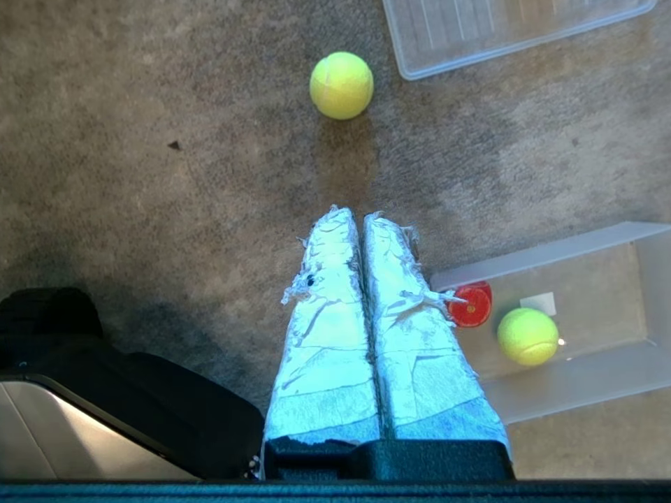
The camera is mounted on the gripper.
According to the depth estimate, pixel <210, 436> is 41.1 centimeters from the camera.
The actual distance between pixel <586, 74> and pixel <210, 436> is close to 54.0 centimeters.
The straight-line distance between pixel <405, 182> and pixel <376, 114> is 8.4 centimeters.
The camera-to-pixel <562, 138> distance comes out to 51.4 centimeters.
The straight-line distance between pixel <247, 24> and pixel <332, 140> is 15.4 centimeters.
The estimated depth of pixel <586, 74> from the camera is 49.9 centimeters.
